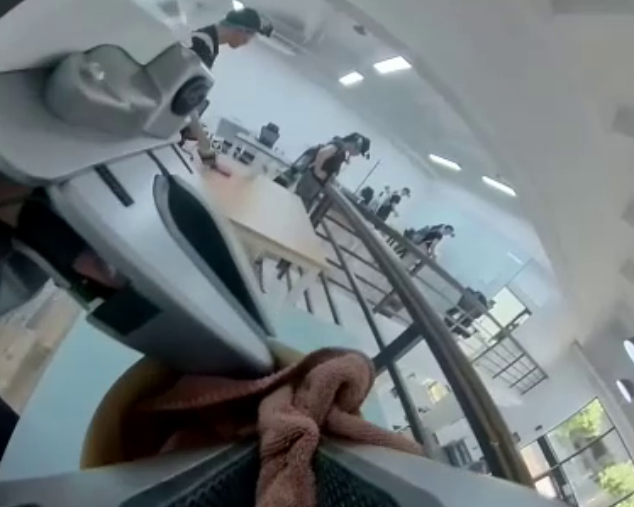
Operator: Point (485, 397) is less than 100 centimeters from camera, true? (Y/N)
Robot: Y
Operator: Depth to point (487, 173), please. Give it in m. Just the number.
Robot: 4.971
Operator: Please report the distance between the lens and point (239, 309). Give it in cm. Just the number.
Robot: 11.1
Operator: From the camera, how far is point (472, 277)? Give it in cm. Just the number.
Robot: 526.6
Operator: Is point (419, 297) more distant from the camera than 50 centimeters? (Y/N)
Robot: Y
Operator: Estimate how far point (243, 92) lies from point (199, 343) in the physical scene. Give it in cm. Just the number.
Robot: 658.4
